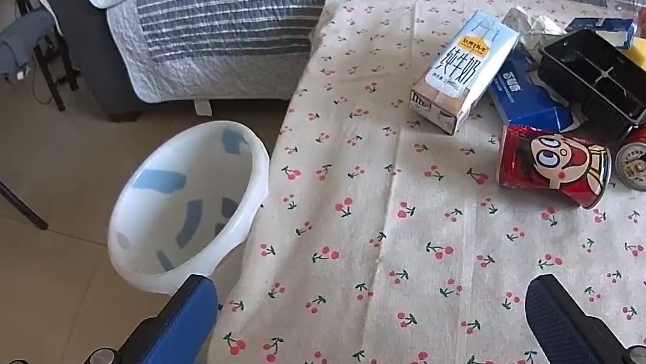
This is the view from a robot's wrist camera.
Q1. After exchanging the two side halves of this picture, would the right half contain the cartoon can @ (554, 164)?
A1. no

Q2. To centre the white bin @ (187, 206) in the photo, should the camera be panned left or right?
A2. left

